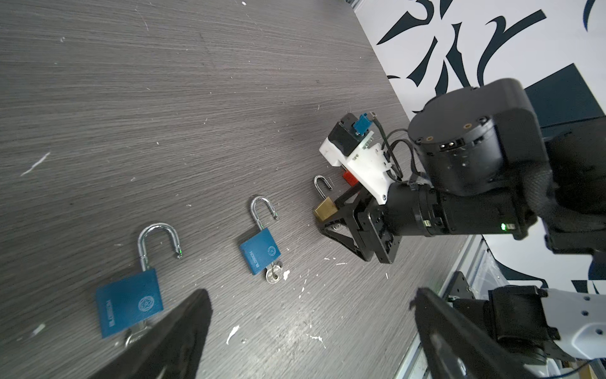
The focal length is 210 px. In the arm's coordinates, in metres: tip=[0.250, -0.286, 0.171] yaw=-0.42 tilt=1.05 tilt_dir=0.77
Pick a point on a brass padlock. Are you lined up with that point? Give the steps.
Brass padlock: at (323, 212)
Spot straight below the gripper: (222, 301)
Gap right in the image ≈ 0.121 m
Gap up in the image ≈ 0.107 m
Image right, in the arm's axes = (cos(yaw), sin(yaw)) = (cos(-0.42), sin(-0.42)) = (0.913, -0.408)
Image up, in the arm's axes = (-sin(yaw), cos(yaw)) = (0.408, 0.913)
Move = gap right * image right + gap up * image up = 0.121 * (0.913, -0.408) + 0.107 * (0.408, 0.913) = (0.154, 0.048) m
Goal = tip + move = (0.250, -0.286) + (0.154, 0.048) = (0.404, -0.238) m
Distance to move = sqrt(0.154^2 + 0.048^2) = 0.161 m
Lined up (within 0.02 m)? 0.161 >= 0.02, so no
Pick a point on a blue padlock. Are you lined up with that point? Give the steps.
Blue padlock: at (259, 249)
Spot straight below the gripper: (222, 301)
Gap right in the image ≈ 0.028 m
Gap up in the image ≈ 0.048 m
Image right, in the arm's axes = (cos(yaw), sin(yaw)) = (cos(-0.42), sin(-0.42)) = (0.913, -0.408)
Image up, in the arm's axes = (-sin(yaw), cos(yaw)) = (0.408, 0.913)
Move = gap right * image right + gap up * image up = 0.028 * (0.913, -0.408) + 0.048 * (0.408, 0.913) = (0.045, 0.032) m
Goal = tip + move = (0.250, -0.286) + (0.045, 0.032) = (0.295, -0.254) m
Distance to move = sqrt(0.045^2 + 0.032^2) = 0.055 m
Lined up (within 0.02 m)? 0.055 >= 0.02, so no
